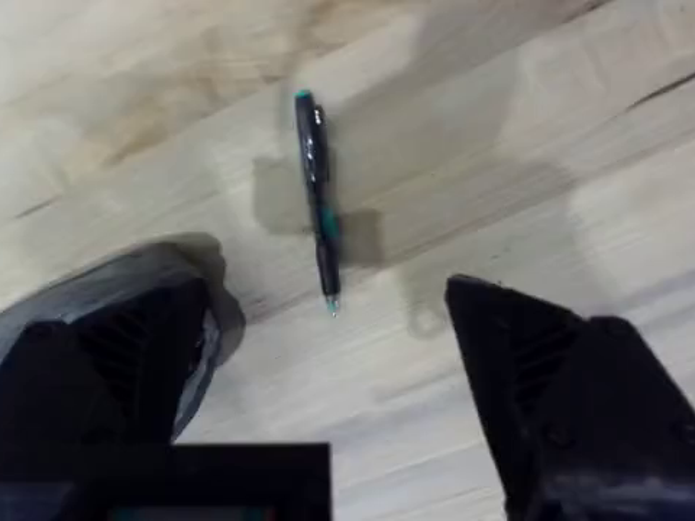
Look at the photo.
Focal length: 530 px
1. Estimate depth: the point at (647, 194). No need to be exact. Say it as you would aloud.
thirty-three centimetres
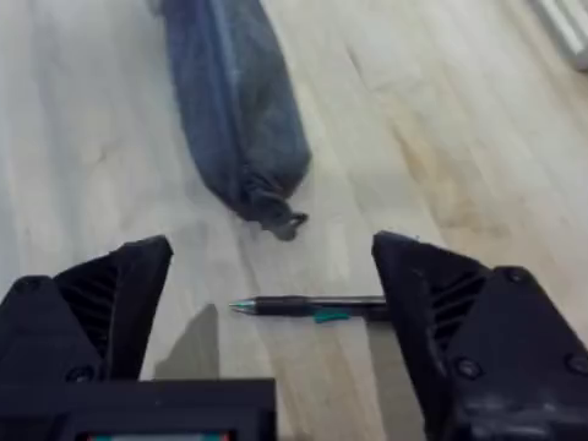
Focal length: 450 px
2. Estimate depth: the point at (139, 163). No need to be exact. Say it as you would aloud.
thirty-three centimetres
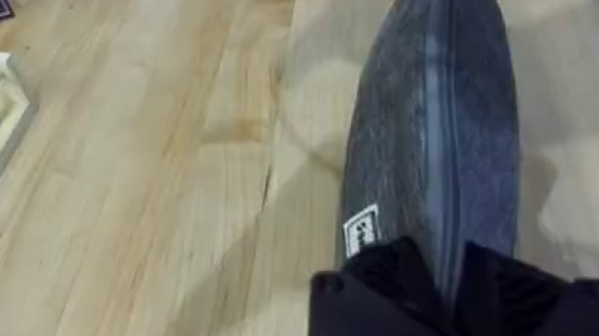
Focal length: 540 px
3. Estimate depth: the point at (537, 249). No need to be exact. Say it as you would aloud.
twenty-seven centimetres
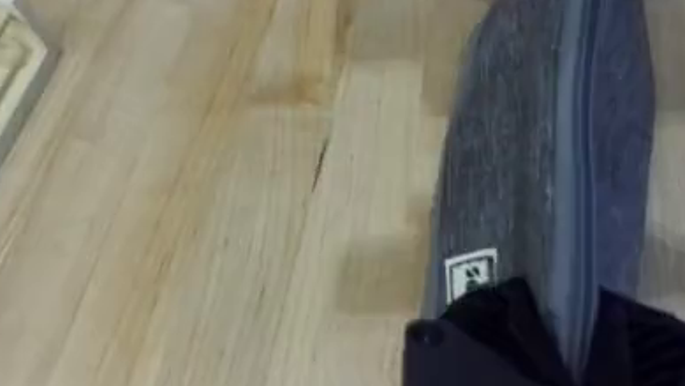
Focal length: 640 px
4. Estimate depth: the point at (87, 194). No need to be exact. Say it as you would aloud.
thirty-two centimetres
